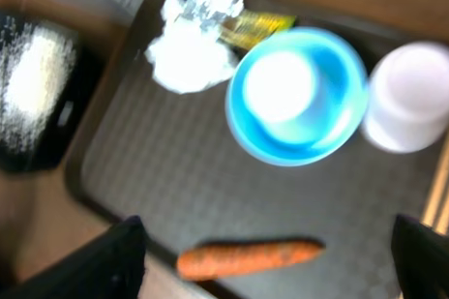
Query: Moving the carrot only sideways to close the gap with the white cup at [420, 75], does it go right or left?
Result: right
Query: Scanning this photo from top to bottom, which of the carrot or the white cup do you reach last?
Result: the carrot
Query: Suppose someone pokes the white cup so it slides right in the picture; does it go away from the centre or toward the centre of the frame?
Result: away from the centre
Query: A graduated filter darkens the photo progressively toward its top edge. Which of the carrot or the white cup gets darkened more?
Result: the white cup
